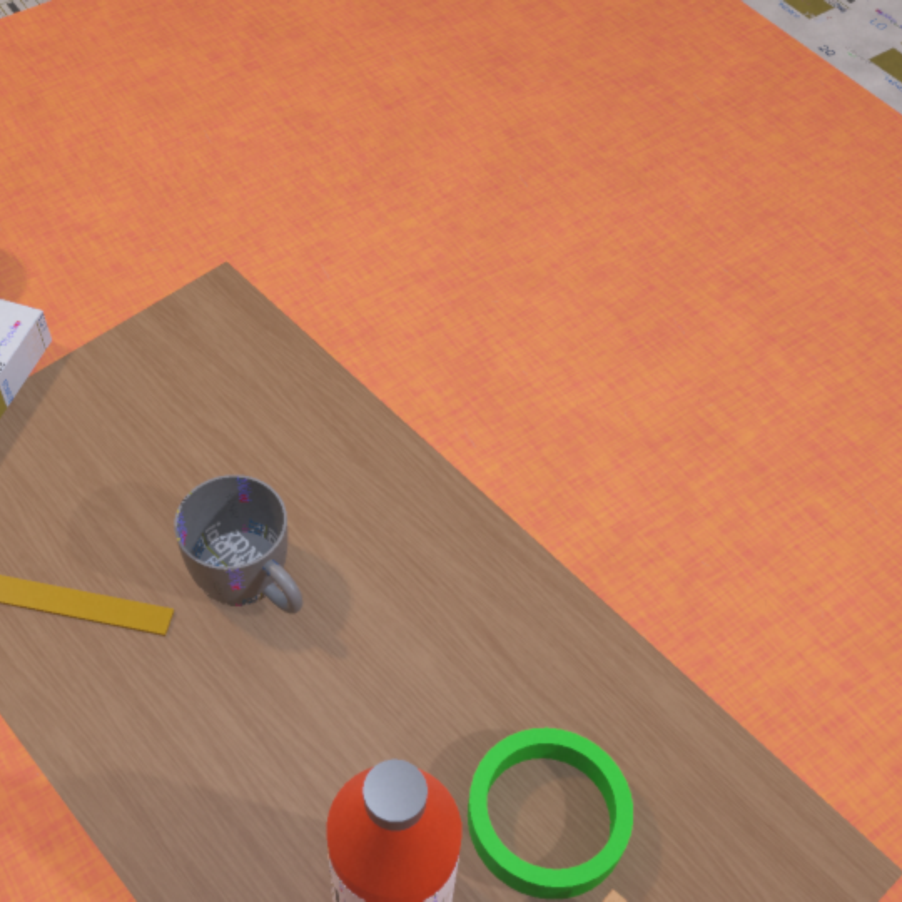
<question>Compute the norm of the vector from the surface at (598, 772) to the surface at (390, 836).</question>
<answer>203mm</answer>
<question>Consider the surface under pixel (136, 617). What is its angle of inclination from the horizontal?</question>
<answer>0°</answer>
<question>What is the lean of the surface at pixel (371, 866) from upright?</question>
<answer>32°</answer>
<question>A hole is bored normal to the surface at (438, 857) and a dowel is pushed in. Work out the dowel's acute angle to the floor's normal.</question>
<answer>58°</answer>
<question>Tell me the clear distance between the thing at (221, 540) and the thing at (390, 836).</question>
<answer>149mm</answer>
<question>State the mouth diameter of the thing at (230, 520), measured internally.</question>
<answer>69mm</answer>
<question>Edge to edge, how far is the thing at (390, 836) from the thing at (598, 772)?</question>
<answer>23mm</answer>
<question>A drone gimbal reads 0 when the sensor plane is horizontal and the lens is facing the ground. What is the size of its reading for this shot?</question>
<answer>36°</answer>
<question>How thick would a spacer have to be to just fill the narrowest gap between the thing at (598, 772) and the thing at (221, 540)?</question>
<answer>149mm</answer>
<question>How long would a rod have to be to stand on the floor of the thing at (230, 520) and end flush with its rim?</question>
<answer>58mm</answer>
